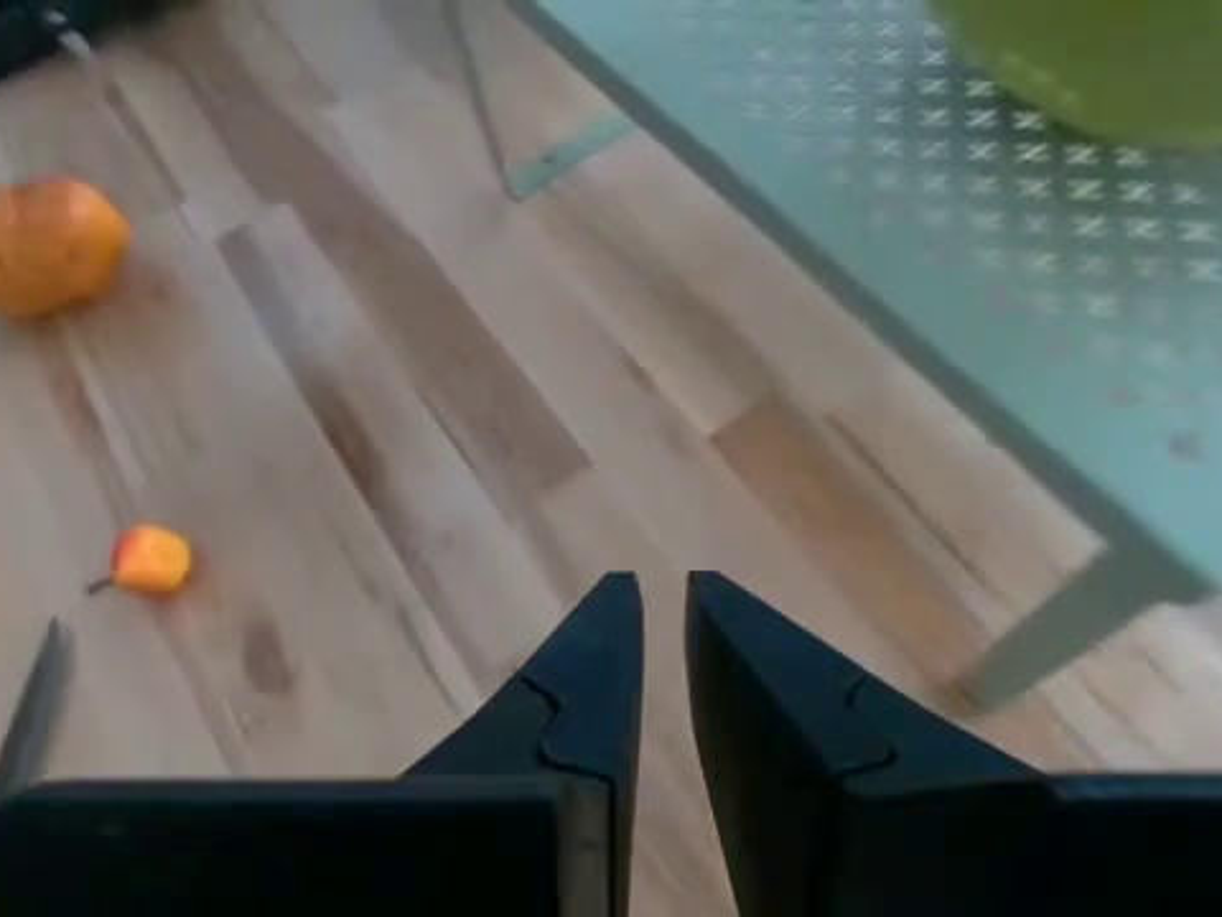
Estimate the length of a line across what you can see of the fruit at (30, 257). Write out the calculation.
Real size ≈ 6.0 cm
Edges: (19, 185), (39, 314)
Size in the image = √((39 - 19)² + (314 - 185)²) = 131 px
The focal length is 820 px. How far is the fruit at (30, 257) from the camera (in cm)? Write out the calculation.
Distance from the camera = focal length · real size / size in the image = 820 · 6.0 / 131 = 37.6 cm
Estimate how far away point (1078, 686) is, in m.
0.29
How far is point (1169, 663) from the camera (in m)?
0.29
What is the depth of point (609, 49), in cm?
23.3
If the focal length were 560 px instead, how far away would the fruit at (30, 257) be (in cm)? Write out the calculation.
Distance from the camera = focal length · real size / size in the image = 560 · 6.0 / 131 = 25.6 cm
